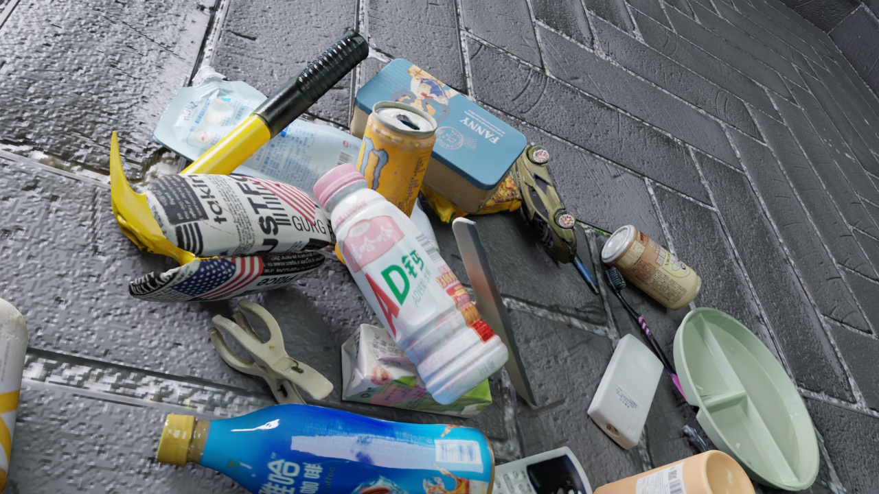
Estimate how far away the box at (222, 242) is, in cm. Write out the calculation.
Edges: (153, 219), (328, 221)
Physical size across the view ~ 12.7 cm
Size in the image = sqrt((328 - 153)**2 + (221 - 219)**2) = 175 px
Focal length ~ 630 px
Depth = focal length * physical size / size in the image = 630 * 12.7 / 175 = 45.7 cm
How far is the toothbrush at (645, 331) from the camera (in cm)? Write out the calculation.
Edges: (610, 266), (684, 400)
Physical size across the view ~ 18.2 cm
Size in the image = sqrt((684 - 610)**2 + (400 - 266)**2) = 153 px
Depth = focal length * physical size / size in the image = 630 * 18.2 / 153 = 74.9 cm
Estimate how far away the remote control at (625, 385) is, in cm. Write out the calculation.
Edges: (648, 347), (608, 436)
Physical size across the view ~ 10.3 cm
Size in the image = sqrt((648 - 608)**2 + (436 - 347)**2) = 98 px
Depth = focal length * physical size / size in the image = 630 * 10.3 / 98 = 66.2 cm
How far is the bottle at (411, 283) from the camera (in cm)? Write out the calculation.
Edges: (327, 173), (478, 384)
Physical size across the view ~ 20.0 cm
Size in the image = sqrt((478 - 327)**2 + (384 - 173)**2) = 259 px
Depth = focal length * physical size / size in the image = 630 * 20.0 / 259 = 48.6 cm
